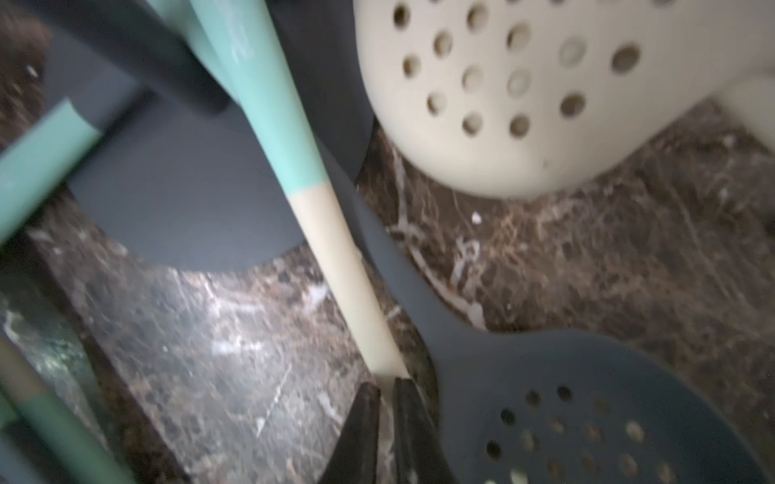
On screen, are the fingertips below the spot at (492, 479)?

No

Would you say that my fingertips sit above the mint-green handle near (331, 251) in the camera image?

No

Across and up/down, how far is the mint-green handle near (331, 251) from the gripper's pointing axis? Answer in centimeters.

Left 1.8cm, then up 4.6cm

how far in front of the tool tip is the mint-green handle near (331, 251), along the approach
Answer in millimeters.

Roughly 14mm

